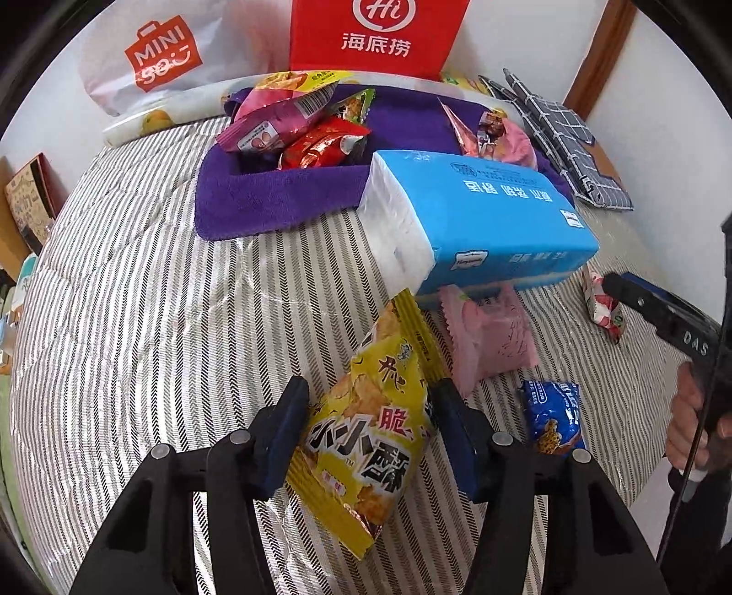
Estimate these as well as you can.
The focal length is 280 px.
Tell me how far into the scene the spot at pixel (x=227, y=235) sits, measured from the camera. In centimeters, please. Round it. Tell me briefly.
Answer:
Estimated at 16 cm.
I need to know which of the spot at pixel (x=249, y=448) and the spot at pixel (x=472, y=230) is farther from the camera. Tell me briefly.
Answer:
My answer is the spot at pixel (x=472, y=230).
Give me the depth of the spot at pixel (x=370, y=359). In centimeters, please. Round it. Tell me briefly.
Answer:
10 cm from the camera.
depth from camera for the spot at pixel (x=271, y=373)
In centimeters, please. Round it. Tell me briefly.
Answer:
Roughly 13 cm.
